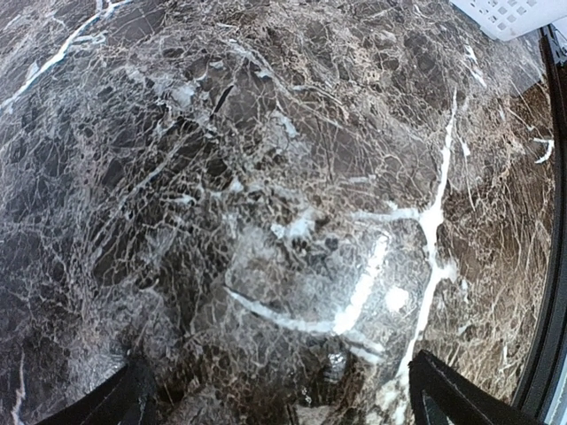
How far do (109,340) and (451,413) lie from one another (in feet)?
0.389

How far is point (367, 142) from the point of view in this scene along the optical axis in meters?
0.139

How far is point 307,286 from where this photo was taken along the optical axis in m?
0.118

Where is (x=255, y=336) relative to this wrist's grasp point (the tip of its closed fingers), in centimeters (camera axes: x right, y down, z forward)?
(-1.0, -0.7, 1.7)

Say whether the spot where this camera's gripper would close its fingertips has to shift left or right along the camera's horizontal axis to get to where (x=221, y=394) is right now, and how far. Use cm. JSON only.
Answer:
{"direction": "left", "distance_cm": 2.3}

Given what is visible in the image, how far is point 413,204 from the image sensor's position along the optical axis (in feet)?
0.446

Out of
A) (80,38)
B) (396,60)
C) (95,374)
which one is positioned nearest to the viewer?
(95,374)

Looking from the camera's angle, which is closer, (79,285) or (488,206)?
(79,285)

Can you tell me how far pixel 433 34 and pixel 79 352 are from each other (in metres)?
0.284

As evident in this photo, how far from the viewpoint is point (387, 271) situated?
125mm

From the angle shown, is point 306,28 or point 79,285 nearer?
point 79,285

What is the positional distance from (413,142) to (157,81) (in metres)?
0.132

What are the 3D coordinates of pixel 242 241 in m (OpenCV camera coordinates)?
(-0.013, 0.011, 0.117)

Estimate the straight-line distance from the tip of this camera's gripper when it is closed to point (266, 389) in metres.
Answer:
0.020

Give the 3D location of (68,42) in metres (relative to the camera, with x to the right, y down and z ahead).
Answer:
(-0.118, -0.098, 0.125)

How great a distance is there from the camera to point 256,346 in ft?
0.355

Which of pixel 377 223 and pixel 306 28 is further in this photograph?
pixel 306 28

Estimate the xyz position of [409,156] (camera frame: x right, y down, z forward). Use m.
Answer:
(0.068, -0.029, 0.143)

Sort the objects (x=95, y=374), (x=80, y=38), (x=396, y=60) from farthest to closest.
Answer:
(x=396, y=60) > (x=80, y=38) > (x=95, y=374)

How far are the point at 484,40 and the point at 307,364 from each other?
0.949 feet

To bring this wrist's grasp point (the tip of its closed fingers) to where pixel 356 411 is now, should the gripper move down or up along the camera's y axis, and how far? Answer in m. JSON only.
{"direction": "down", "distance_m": 0.030}

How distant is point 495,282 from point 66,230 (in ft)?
0.697

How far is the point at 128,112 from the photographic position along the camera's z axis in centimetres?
12.2

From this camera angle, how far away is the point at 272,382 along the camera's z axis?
0.106 metres

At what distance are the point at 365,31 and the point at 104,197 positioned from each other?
17.4cm

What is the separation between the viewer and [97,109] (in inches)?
4.70

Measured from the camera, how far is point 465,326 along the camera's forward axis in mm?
126
